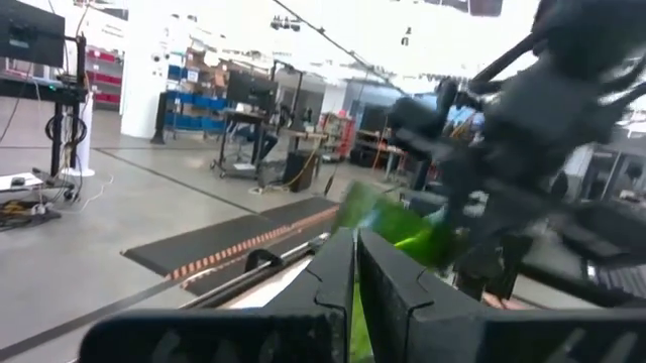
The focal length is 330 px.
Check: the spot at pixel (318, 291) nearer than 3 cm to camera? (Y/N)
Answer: N.
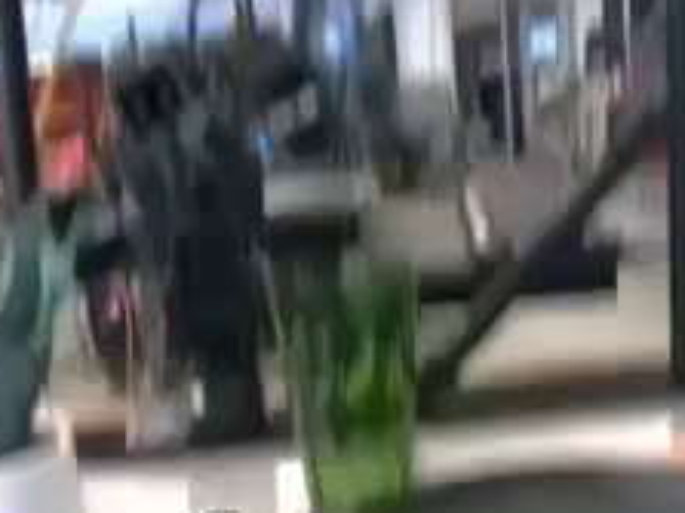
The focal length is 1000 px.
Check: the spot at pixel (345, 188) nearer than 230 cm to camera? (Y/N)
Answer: Y.
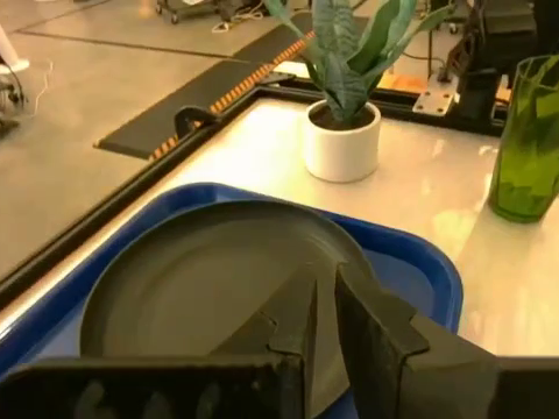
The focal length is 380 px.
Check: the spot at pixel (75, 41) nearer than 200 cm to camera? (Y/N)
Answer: N.
